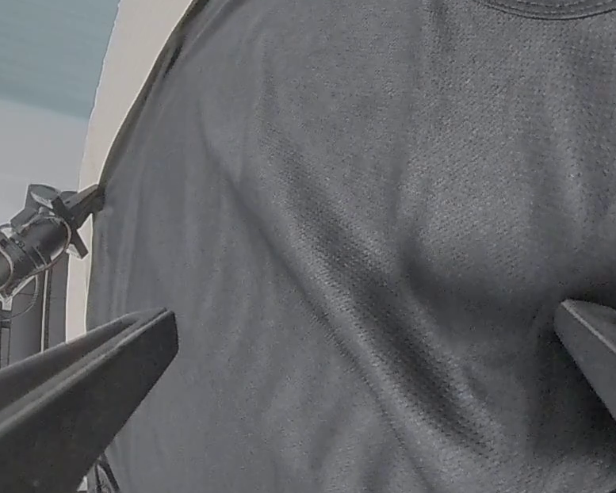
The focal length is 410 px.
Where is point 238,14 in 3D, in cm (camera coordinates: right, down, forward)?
(-5.4, -16.2, 26.2)

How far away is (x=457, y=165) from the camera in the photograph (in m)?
0.120

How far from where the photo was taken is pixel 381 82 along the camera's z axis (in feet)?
0.489

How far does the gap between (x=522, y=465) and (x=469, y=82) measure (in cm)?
11.1

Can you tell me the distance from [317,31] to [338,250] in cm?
11.0

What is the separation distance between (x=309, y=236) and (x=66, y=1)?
2086 millimetres

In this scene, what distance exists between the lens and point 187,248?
0.964 ft

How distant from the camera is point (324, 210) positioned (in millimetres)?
171

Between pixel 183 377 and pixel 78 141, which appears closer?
pixel 183 377

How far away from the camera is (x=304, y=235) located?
7.10 inches

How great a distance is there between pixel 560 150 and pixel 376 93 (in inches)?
3.17

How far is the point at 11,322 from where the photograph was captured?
1738mm

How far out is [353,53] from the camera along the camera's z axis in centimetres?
16.4

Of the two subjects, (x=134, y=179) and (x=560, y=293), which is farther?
(x=134, y=179)

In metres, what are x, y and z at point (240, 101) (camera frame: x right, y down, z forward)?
(-0.043, -0.087, 0.243)

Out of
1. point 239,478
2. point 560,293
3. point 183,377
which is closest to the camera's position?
point 560,293

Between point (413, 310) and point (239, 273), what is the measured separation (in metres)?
0.121

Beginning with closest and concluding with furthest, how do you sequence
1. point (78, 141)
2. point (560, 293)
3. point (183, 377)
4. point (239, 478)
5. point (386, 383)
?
point (560, 293), point (386, 383), point (239, 478), point (183, 377), point (78, 141)

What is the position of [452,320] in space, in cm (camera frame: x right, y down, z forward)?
(4.0, 2.3, 11.7)

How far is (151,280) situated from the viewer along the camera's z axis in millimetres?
352

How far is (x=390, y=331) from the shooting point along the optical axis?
0.440 feet

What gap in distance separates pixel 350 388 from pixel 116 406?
0.279ft
